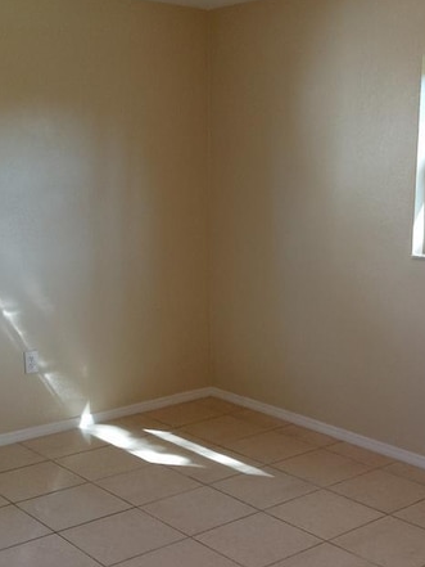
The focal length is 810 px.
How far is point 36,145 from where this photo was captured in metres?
4.16

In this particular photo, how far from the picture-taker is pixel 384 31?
376 cm

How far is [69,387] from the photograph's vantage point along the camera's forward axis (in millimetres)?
4405

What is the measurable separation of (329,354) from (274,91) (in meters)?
1.42

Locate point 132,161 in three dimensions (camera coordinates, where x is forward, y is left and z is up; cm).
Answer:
(451, 43, 66)

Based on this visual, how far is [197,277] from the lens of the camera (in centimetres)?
487

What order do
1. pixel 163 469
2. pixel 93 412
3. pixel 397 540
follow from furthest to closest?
pixel 93 412, pixel 163 469, pixel 397 540

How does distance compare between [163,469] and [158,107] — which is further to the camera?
[158,107]

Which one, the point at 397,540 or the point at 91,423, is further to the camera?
the point at 91,423

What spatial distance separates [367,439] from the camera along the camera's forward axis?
4.07 meters

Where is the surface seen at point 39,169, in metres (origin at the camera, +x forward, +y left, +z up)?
(4.18, 0.87, 0.57)

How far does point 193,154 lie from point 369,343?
1561 mm

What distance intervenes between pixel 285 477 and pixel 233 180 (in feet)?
5.88

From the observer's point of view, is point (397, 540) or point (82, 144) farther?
point (82, 144)

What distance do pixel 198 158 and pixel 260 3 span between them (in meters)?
0.91

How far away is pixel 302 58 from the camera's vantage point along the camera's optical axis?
13.7 feet

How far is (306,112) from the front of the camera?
4.20 meters

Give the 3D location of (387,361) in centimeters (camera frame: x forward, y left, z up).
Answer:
(393, -86, -39)

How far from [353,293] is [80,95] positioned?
1725mm

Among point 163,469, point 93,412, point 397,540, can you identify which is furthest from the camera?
point 93,412

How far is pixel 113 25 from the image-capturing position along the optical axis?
4338mm

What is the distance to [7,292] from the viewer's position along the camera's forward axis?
4138mm

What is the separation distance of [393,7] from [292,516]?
2301mm
